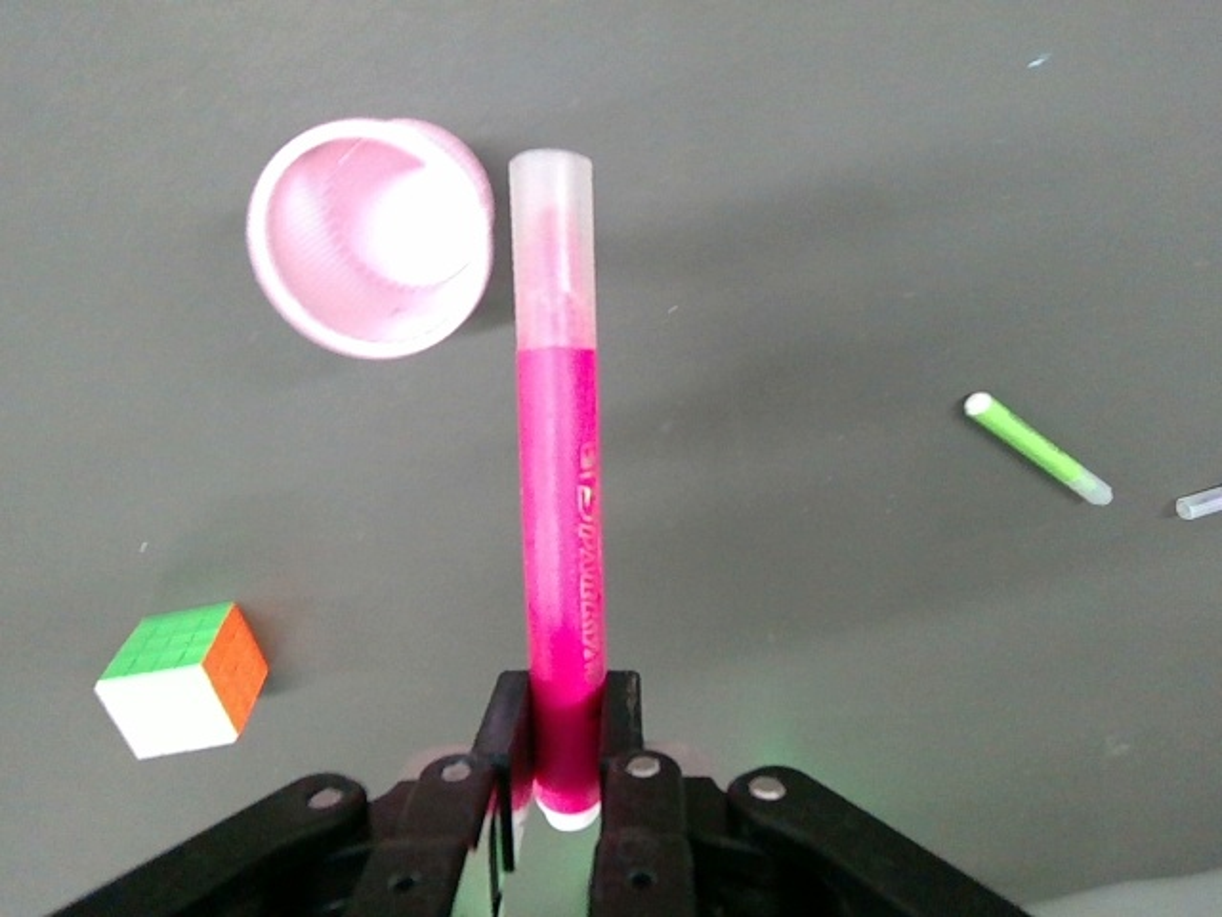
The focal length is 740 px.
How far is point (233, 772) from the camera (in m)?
0.54
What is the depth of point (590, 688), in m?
0.14
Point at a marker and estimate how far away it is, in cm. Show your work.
Position in the image: (564, 497)
Opposite edges: (550, 151), (571, 830)
Size in the image = √((571 − 550)² + (830 − 151)²) = 679 px
Physical size ≈ 13.1 cm
Distance = focal length × physical size ÷ size in the image = 740 × 13.1 ÷ 679 = 14.3 cm
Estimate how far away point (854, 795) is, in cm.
62.0
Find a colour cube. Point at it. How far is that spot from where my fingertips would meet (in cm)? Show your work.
Where the fingertips would meet: at (570, 746), depth ≈ 16.4 cm
Colour cube: at (186, 679), depth ≈ 42.1 cm
Ahead = object depth − fingertip depth = 42.1 − 16.4 = 25.7 cm
Right of the fingertips ≈ -23.7 cm
Down from the fingertips ≈ 6.0 cm
Straight-line distance = √(ahead² + right² + down²) = √(25.7² + (-23.7)² + 6.0²) = 35.5 cm
